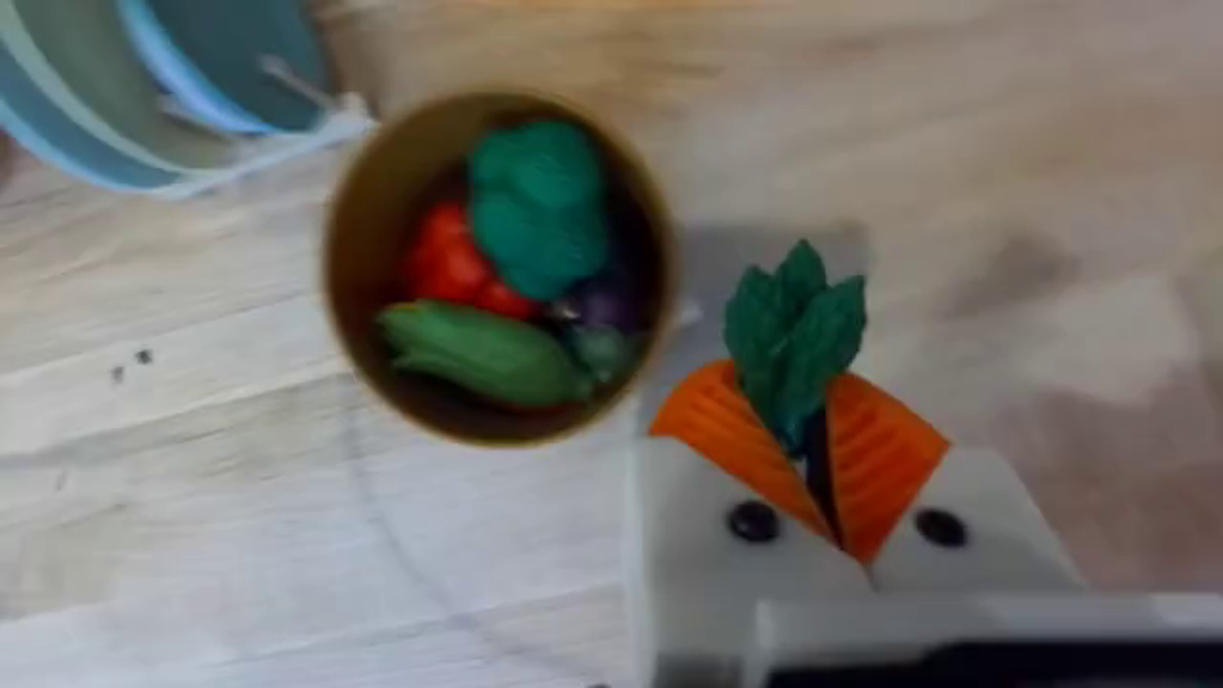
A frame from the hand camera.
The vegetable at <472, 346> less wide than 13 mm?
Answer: no
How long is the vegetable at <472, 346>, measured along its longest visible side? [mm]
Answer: 92
